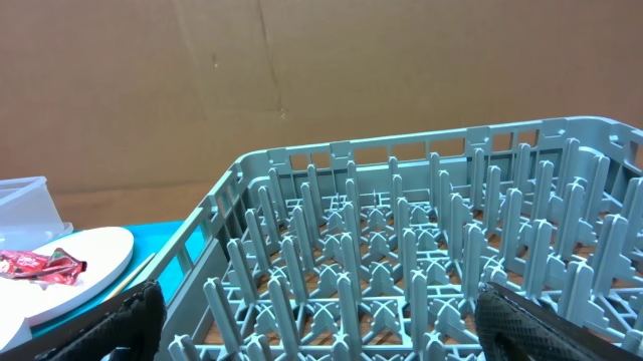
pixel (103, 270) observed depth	17 inches
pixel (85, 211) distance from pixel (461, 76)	30 inches
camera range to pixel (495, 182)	14 inches
